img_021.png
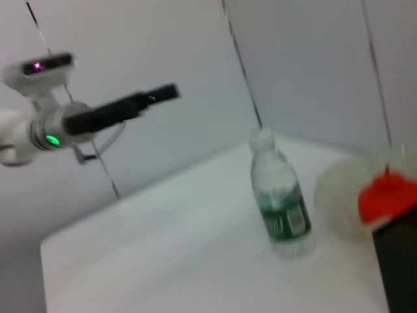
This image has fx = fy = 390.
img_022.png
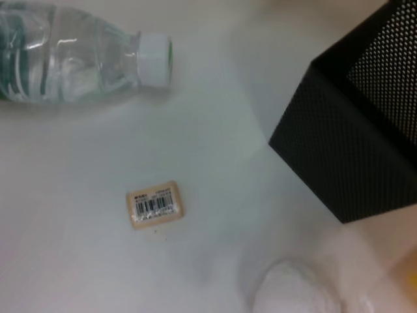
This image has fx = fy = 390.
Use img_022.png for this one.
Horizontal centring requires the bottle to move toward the right.
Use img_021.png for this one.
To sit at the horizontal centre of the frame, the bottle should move left.
